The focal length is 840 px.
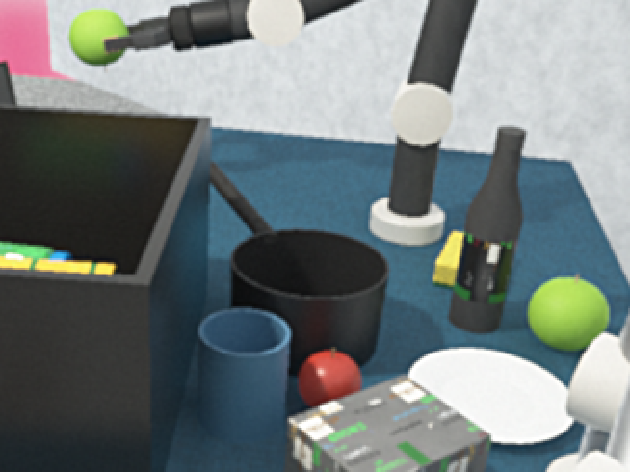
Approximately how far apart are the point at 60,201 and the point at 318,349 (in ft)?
1.15

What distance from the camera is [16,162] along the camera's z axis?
0.93 meters

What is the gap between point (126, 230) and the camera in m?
0.97

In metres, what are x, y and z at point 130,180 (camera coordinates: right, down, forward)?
(-0.209, -0.064, 0.943)

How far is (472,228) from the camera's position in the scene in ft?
3.09

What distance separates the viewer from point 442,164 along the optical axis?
4.983ft

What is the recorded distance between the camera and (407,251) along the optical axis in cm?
117.4

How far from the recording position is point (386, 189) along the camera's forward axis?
1.39m

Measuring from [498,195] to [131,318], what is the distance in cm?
48.6

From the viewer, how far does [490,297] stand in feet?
3.16

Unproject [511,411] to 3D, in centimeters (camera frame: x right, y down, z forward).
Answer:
(19.3, 17.3, 83.9)

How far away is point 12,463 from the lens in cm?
62.5

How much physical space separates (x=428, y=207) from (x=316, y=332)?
41.2 centimetres
